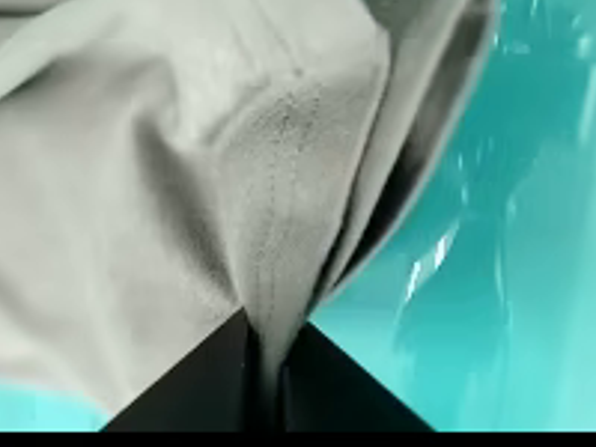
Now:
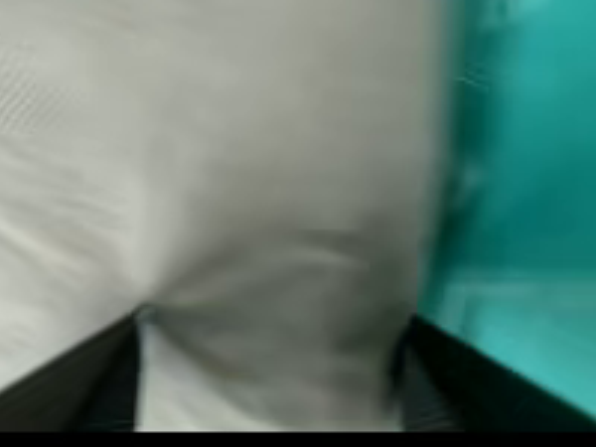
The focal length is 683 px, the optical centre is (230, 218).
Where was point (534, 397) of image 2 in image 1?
on the gripper
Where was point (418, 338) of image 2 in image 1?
on the gripper
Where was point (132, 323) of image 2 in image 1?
on the gripper
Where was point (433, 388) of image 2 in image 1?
on the gripper
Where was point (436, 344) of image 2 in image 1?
on the gripper
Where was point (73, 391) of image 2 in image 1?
on the gripper
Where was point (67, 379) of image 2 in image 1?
on the gripper
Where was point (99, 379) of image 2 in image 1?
on the gripper
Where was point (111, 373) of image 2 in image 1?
on the gripper
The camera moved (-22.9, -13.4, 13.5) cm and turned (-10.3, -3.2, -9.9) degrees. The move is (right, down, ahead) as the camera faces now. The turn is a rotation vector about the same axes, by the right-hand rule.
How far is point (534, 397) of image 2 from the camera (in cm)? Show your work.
Same point in image 1: it moves with the camera, so can't triangulate
Estimated depth ≈ 11.3 cm
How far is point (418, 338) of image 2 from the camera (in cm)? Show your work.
Same point in image 1: it moves with the camera, so can't triangulate
Estimated depth ≈ 14.1 cm
